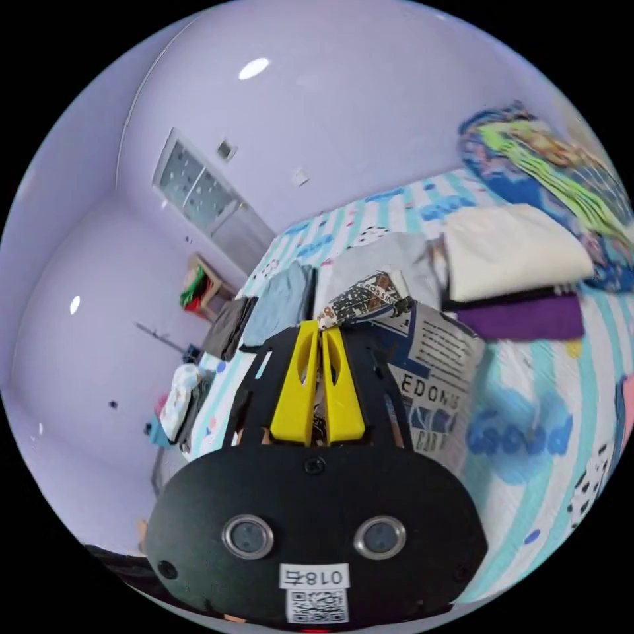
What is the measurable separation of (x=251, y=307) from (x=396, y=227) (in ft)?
2.445

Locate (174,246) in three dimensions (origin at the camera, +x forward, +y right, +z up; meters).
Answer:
(2.045, -2.044, 1.082)

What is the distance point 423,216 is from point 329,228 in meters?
0.549

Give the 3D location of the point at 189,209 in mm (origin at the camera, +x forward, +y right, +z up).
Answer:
(1484, -1366, 1211)

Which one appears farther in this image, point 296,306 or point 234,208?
point 234,208

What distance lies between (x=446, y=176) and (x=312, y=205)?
913 millimetres

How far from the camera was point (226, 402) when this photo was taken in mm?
625

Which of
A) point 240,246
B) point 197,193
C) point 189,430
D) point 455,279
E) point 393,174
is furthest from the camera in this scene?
point 240,246

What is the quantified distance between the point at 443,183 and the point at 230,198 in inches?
62.50

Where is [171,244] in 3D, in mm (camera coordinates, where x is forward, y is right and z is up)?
(2005, -2066, 1102)

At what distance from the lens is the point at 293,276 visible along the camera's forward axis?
2.406ft

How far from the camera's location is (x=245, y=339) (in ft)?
2.315

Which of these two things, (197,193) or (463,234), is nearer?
(463,234)

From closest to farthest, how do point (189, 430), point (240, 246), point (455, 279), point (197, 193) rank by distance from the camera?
point (455, 279) < point (189, 430) < point (197, 193) < point (240, 246)

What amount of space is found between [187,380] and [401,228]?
3.616 feet

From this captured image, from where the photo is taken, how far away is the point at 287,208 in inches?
50.62

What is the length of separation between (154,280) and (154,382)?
1.322 m

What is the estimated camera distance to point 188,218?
1597mm

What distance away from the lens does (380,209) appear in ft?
2.688

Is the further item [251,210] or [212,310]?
[212,310]

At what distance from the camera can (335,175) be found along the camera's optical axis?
976 millimetres

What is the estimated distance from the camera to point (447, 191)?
0.605 metres

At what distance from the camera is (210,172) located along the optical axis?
3.578ft
